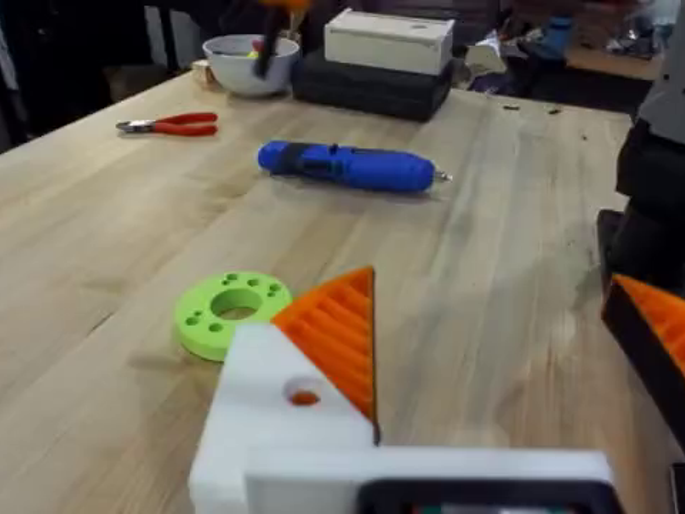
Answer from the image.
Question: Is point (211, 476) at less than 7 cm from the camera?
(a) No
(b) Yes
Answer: a

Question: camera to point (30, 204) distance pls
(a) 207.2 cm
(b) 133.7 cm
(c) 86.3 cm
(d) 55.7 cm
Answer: d

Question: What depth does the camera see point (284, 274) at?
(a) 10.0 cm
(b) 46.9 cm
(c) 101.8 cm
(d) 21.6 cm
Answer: b

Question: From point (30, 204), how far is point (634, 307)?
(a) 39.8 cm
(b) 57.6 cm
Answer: b

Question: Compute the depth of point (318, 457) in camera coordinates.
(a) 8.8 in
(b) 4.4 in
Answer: b

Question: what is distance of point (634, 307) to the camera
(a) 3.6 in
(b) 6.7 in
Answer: b

